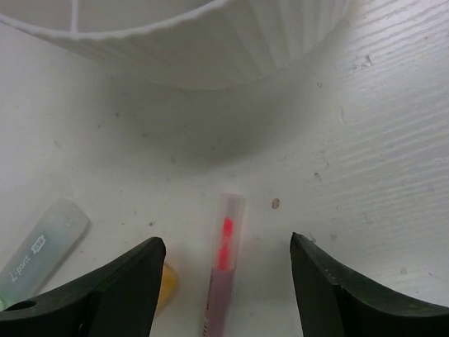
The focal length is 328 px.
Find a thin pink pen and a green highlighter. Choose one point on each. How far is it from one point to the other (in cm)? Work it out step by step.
Thin pink pen: at (218, 305), depth ≈ 17.2 cm
Green highlighter: at (35, 256), depth ≈ 18.6 cm
Difference across the image ≈ 10.9 cm
Depth difference = 18.6 - 17.2 = 1.4 cm
Distance = sqrt(difference across the image^2 + depth difference^2) = sqrt(10.9^2 + 1.4^2) = 11.0 cm
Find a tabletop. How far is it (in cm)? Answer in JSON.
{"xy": [402, 165], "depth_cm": 14.8}
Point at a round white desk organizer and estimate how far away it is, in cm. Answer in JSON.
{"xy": [220, 50], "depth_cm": 8.6}
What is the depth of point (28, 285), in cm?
19.4
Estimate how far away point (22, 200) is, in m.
0.197
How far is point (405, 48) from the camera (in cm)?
14.1
